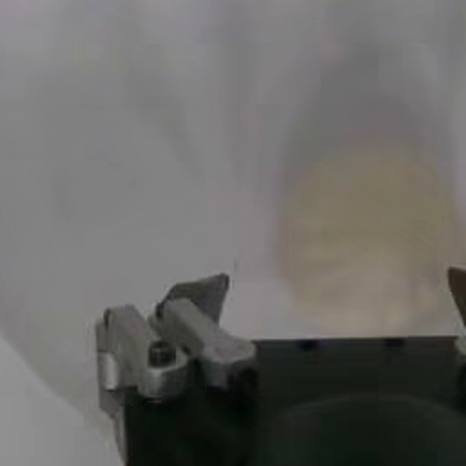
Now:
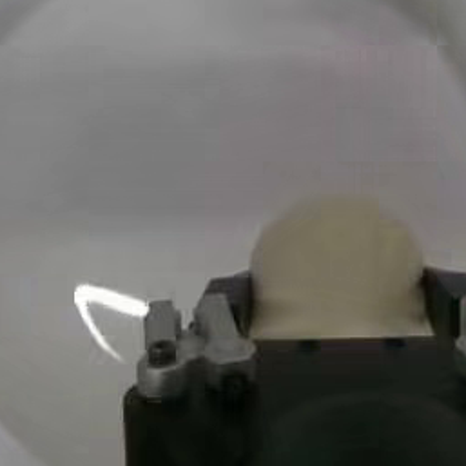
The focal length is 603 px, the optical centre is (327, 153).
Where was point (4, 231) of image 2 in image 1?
[23, 113]
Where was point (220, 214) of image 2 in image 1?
[313, 70]
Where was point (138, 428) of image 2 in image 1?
on the gripper
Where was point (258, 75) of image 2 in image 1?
out of view
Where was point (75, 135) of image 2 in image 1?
out of view
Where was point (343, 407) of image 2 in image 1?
on the gripper
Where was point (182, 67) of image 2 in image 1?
out of view
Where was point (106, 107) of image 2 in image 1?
out of view
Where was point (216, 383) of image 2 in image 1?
on the gripper
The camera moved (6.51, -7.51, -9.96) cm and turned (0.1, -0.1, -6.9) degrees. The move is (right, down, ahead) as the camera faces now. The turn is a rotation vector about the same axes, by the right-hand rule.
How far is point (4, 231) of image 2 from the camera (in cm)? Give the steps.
In image 1: (23, 113)
Lens distortion: small
Without the rotation = (23, 113) rotated by (-0.1, 0.1, 6.9) degrees = (31, 78)
Shift in y = 78 - 231 = -153 px
Pixels from centre = 78 - 153 = -75 px
Depth = (focal length * move down - pixels from centre * move ahead) / shift = (603 * (-7.51) - (-75) * (-9.96)) / (-153) = (-4528.53 - 747) / (-153) = -5275.53 / (-153) = 34.5 cm
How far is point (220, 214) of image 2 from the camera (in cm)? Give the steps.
In image 1: (313, 70)
Lens distortion: small
Without the rotation = (313, 70) rotated by (-0.1, 0.1, 6.9) degrees = (324, 70)
Shift in y = 70 - 214 = -144 px
Pixels from centre = 70 - 153 = -83 px
Depth = (focal length * move down - pixels from centre * move ahead) / shift = (603 * (-7.51) - (-83) * (-9.96)) / (-144) = (-4528.53 - 826.68) / (-144) = -5355.21 / (-144) = 37.2 cm
